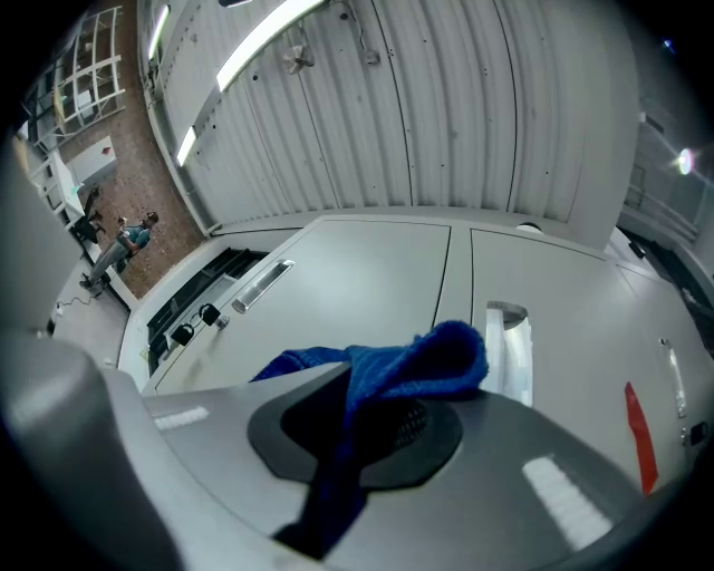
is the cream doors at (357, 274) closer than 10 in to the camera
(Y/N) Y
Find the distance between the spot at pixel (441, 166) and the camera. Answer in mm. 965
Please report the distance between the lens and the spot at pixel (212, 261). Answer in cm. 264.3
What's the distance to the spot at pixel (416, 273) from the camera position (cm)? 17.5
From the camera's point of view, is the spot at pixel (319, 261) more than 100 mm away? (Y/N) Y
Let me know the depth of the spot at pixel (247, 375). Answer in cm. 12.0
